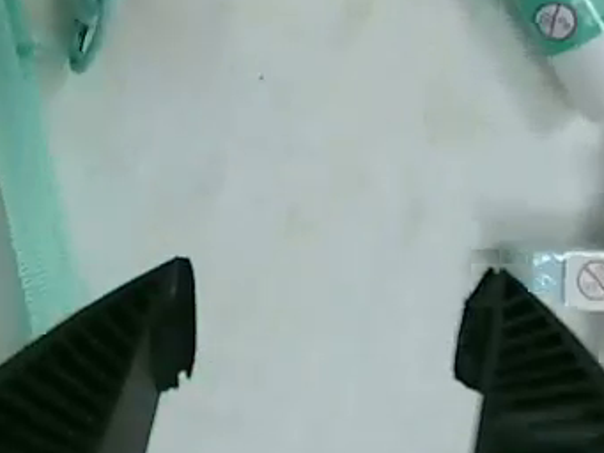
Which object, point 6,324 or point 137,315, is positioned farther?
point 6,324

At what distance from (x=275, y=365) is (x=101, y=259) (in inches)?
2.37

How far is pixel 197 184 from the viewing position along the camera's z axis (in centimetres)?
22.3

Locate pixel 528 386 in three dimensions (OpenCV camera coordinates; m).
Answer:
(0.029, 0.020, 0.106)

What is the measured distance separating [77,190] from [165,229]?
0.027 metres

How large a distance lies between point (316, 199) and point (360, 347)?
0.156ft

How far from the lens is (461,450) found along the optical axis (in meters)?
0.256

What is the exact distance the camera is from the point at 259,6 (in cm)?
21.7

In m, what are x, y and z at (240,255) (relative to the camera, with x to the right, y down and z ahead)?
(-0.018, 0.008, 0.230)

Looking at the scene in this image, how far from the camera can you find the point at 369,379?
0.247 m

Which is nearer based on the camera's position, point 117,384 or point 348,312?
point 117,384

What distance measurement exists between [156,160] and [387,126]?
67 mm

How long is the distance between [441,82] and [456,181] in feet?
0.097

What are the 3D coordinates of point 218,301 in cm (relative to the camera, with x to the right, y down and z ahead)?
(-2.4, 2.2, 23.1)

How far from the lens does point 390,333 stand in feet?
0.805

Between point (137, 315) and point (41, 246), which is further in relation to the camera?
point (41, 246)

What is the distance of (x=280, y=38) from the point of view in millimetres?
220

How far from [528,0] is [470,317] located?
136 millimetres

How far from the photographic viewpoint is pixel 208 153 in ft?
0.730

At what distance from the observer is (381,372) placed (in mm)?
247

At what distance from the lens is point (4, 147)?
208mm
